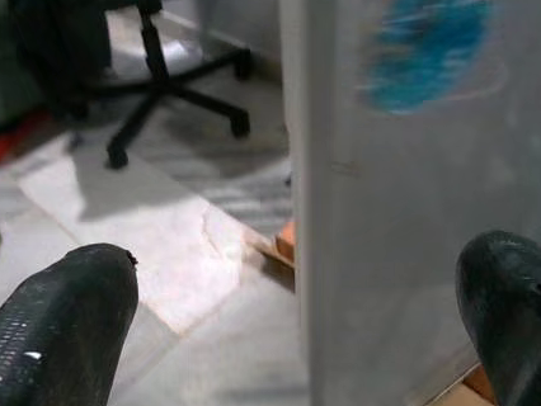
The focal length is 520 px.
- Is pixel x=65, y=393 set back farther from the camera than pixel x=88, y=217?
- no
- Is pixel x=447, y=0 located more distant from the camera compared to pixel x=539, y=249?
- yes
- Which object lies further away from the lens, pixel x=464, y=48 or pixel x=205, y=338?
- pixel x=205, y=338
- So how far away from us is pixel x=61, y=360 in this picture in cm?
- 6.5 cm
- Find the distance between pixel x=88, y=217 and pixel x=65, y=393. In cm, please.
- 128.2 cm
